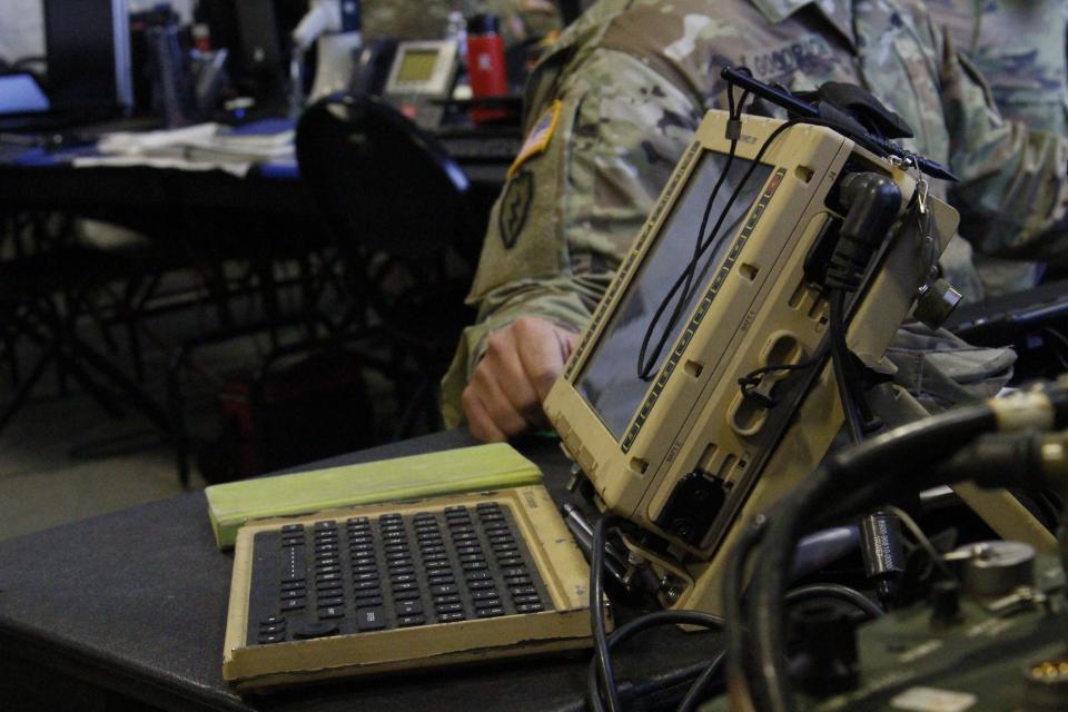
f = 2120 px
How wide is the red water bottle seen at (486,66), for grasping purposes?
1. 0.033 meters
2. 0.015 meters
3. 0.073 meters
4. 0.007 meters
3. 0.073 meters
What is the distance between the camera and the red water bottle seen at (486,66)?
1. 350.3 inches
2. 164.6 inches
2. 164.6 inches
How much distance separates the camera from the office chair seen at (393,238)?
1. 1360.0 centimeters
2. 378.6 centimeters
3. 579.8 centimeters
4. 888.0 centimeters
2. 378.6 centimeters
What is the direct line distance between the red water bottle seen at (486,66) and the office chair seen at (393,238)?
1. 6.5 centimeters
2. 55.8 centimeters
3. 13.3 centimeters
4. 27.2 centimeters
2. 55.8 centimeters
